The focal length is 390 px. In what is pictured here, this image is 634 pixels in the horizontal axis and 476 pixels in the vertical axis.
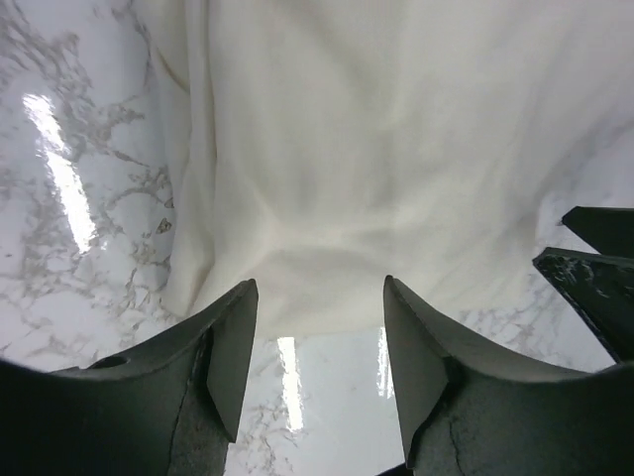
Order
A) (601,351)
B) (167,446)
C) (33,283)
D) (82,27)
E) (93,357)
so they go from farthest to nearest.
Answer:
1. (601,351)
2. (93,357)
3. (33,283)
4. (82,27)
5. (167,446)

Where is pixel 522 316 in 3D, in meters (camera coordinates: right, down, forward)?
(0.178, 0.069, 0.343)

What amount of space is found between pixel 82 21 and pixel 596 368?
0.56 m

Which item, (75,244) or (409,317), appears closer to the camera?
(409,317)

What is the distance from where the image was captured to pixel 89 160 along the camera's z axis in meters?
0.16

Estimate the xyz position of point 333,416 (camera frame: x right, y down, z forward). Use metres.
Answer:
(0.008, 0.136, 0.298)

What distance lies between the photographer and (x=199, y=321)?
100 millimetres

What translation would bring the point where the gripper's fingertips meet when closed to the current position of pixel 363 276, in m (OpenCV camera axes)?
(0.024, 0.001, 0.065)

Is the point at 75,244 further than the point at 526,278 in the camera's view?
No

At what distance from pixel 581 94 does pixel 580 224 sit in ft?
0.28

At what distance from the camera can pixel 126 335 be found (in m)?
0.20

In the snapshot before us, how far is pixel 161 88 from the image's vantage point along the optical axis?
0.532 ft

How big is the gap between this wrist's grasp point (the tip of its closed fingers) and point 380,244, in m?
0.07

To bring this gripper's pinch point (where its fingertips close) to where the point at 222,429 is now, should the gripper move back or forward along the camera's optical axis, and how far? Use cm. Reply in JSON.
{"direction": "back", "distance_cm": 5.3}

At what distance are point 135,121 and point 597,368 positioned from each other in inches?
21.10

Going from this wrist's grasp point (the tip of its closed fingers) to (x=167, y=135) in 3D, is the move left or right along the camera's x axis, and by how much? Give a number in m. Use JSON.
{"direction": "left", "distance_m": 0.067}

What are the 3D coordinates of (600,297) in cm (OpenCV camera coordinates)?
(13.9, 2.9, 19.1)

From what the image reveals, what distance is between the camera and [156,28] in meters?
0.15

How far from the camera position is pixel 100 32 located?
14.7 cm

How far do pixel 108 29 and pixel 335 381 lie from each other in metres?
0.24

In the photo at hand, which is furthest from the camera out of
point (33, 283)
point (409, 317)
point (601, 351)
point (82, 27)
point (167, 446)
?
point (601, 351)

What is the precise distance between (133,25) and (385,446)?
35.8cm

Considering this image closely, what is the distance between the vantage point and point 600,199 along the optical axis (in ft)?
1.03

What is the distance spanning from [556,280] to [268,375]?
7.09 inches

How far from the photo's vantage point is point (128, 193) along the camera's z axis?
175mm

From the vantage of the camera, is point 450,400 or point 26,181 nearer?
point 450,400

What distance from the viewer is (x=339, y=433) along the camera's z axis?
31.1 centimetres
